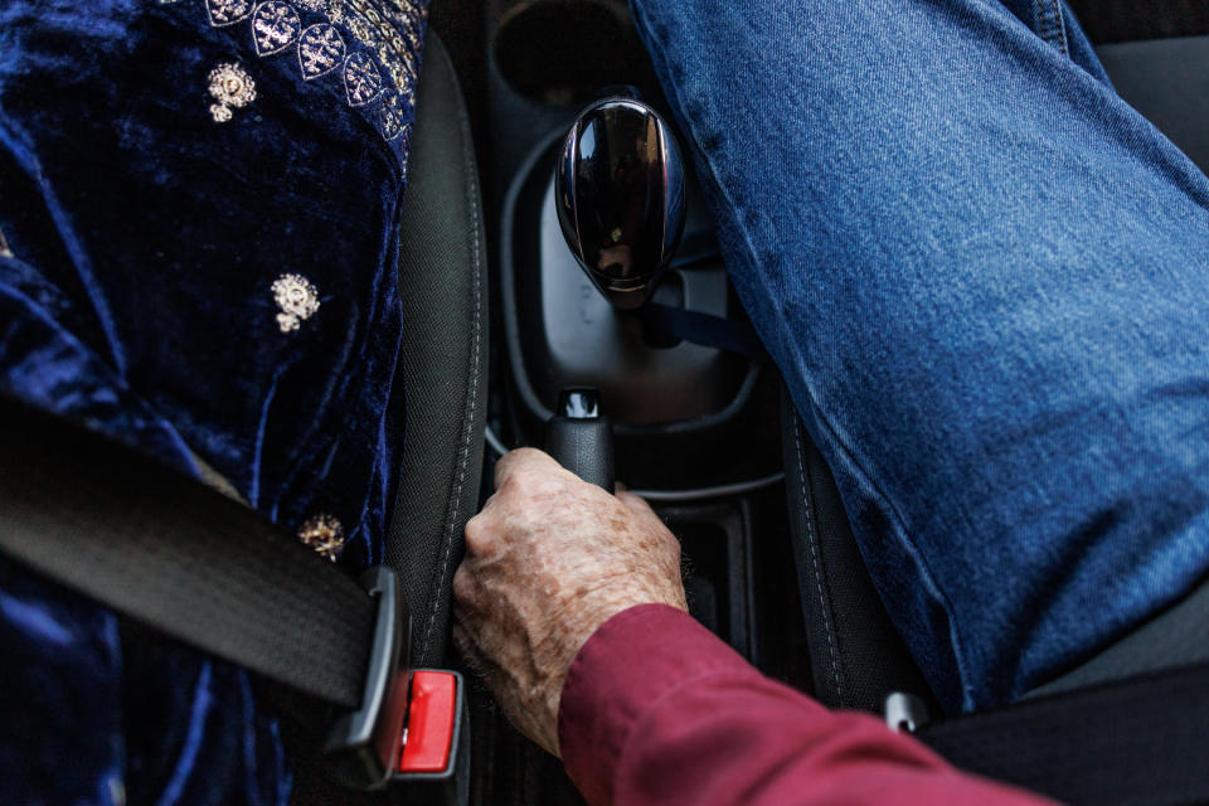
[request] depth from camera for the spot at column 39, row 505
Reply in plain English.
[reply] 29.7 centimetres.
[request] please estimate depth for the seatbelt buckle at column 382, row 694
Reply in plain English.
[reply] Roughly 31.3 centimetres from the viewpoint.
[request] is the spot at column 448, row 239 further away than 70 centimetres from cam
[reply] no
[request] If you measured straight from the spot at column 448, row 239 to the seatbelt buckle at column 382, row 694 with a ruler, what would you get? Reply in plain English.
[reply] The distance is about 23.2 centimetres.
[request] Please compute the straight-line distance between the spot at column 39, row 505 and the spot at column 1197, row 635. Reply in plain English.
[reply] Somewhere around 39.0 centimetres.
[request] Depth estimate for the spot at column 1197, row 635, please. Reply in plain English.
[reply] I'd estimate 28.5 centimetres.
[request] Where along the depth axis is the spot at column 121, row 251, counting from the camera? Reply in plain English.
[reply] Close to 32.3 centimetres.
